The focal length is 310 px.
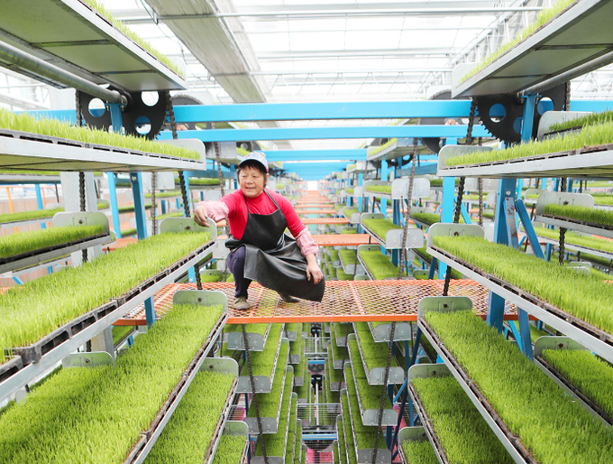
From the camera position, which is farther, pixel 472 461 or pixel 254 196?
pixel 254 196

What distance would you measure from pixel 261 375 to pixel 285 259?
64.2 inches

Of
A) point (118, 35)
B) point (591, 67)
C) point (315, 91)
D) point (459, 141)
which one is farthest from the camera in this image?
point (315, 91)

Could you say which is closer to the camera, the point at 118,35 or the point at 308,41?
the point at 118,35

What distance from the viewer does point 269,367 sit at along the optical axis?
3.28m

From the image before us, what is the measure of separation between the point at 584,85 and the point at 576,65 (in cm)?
1186

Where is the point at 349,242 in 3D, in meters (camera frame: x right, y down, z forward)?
(0.76, 0.18, 5.47)

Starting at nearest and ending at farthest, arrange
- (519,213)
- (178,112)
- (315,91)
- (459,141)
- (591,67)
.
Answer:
(591,67)
(519,213)
(178,112)
(459,141)
(315,91)

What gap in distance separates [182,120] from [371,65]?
711cm

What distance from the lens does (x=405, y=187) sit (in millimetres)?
3273

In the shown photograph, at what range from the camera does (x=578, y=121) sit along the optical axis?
4.99 feet

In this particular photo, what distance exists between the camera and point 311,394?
5258 mm

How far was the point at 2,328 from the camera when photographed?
2.38ft

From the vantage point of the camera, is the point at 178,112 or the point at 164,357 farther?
the point at 178,112

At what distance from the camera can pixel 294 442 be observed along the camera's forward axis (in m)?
3.64

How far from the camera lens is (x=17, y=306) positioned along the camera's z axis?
93 cm

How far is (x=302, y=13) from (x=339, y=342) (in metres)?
4.43

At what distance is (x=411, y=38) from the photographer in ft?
20.2

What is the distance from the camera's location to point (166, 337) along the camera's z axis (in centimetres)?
167

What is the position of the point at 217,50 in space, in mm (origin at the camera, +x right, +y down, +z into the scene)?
(-1213, -2482, 4195)

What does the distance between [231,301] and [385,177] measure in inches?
170

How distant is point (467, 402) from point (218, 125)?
17.8 feet

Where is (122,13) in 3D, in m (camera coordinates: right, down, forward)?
(-2.73, -3.22, 4.54)
